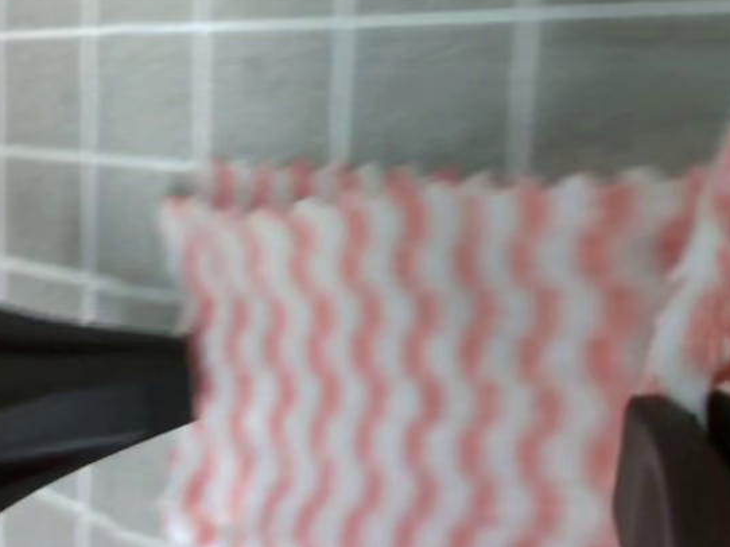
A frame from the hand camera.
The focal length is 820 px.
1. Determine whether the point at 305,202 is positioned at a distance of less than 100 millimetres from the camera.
No.
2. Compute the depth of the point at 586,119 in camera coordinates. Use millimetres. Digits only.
170
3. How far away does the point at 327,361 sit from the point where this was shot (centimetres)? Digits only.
21
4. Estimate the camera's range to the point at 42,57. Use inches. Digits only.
10
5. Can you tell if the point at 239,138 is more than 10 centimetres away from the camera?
Yes.
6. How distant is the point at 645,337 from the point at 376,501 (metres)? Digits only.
0.07
